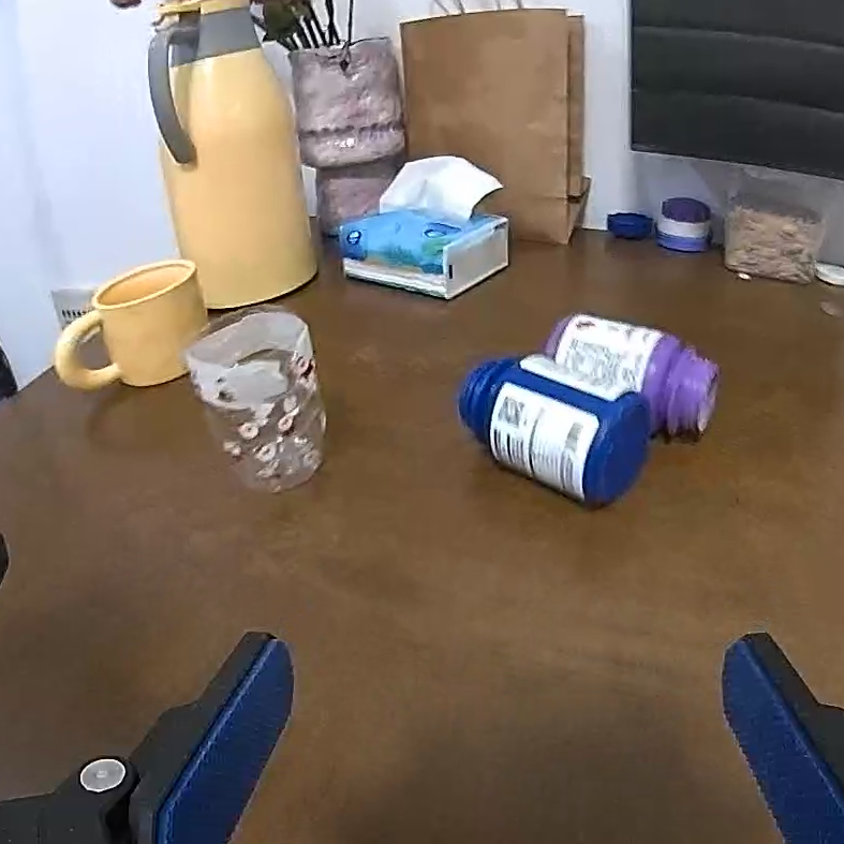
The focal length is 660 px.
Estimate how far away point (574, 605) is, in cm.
30.1
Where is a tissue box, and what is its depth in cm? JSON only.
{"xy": [424, 253], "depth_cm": 55.7}
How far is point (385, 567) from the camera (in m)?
0.323
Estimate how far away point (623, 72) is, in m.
0.627
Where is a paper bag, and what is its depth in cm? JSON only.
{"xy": [490, 78], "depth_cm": 62.4}
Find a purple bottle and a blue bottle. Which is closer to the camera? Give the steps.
Purple bottle: at (615, 355), depth: about 37.4 cm
Blue bottle: at (573, 437), depth: about 32.2 cm
Depths: 32.2 < 37.4
Closer to the camera: blue bottle
